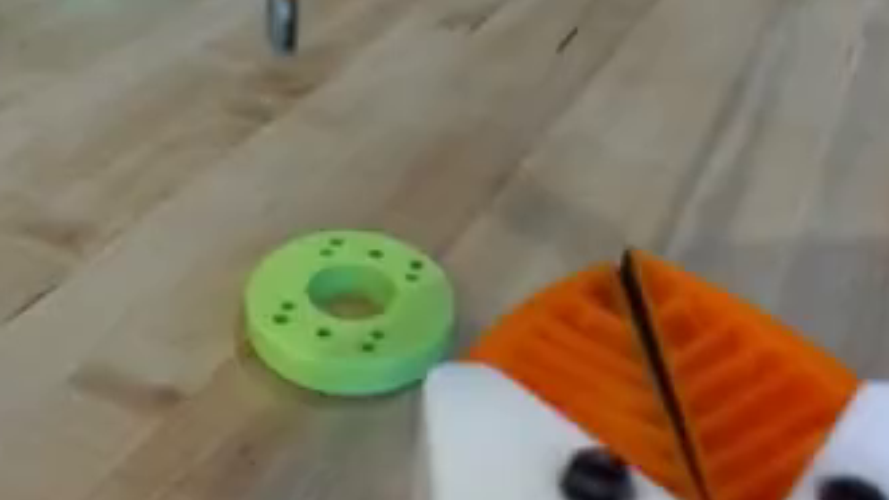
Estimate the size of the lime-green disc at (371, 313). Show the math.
Real span ≈ 8.5 cm
Edges: (245, 313), (452, 313)
Span in the image = 452 − 245 = 207 px
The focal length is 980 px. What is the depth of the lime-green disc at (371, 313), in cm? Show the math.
Depth = focal length × real span ÷ span in the image = 980 × 8.5 ÷ 207 = 40.2 cm
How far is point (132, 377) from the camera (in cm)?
39.1
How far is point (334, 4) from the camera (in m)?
0.690
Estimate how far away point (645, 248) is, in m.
0.484
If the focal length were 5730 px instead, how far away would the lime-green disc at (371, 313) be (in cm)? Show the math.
Depth = focal length × real span ÷ span in the image = 5730 × 8.5 ÷ 207 = 235.3 cm
